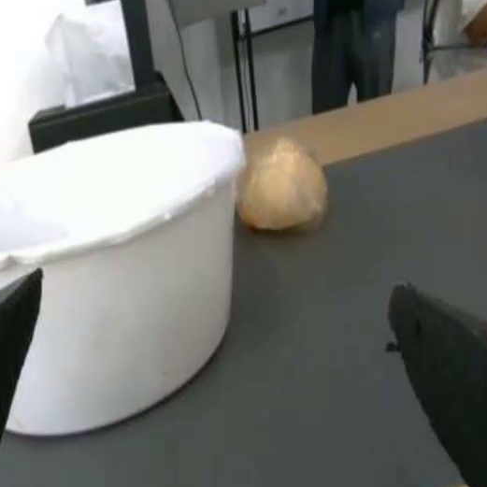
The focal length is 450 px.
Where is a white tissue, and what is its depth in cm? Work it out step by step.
Pixel: (87, 43)
Edges: (55, 63), (127, 44)
Apparent size = √((127 − 55)² + (63 − 44)²) = 74 px
Real size ≈ 10.6 cm
Distance = focal length × real size ÷ apparent size = 450 × 10.6 ÷ 74 = 64.5 cm
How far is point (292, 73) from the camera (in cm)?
315.0
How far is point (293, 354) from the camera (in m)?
0.273
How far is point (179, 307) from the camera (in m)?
0.238
